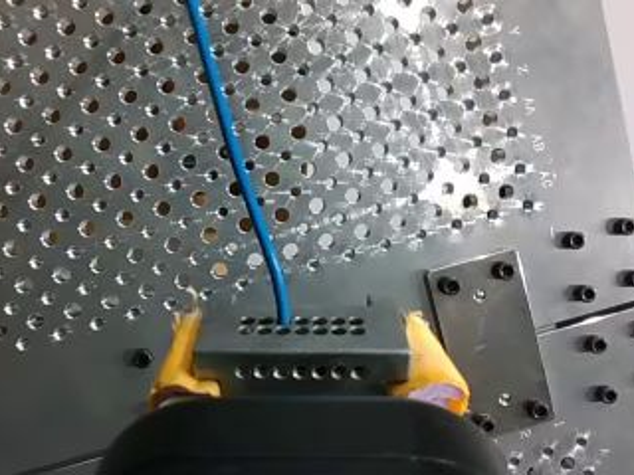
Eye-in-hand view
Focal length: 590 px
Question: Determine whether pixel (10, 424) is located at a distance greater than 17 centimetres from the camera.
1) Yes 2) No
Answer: 1) Yes

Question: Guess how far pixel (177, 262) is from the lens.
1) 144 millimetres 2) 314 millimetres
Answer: 2) 314 millimetres

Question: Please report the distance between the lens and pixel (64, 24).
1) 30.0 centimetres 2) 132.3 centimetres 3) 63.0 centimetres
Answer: 1) 30.0 centimetres

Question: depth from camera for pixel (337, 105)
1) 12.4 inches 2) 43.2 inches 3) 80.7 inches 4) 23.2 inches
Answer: 1) 12.4 inches

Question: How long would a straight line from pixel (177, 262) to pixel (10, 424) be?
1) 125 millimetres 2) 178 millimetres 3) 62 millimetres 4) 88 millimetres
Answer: 1) 125 millimetres

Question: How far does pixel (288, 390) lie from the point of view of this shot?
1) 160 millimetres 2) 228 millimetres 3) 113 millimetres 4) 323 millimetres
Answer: 3) 113 millimetres

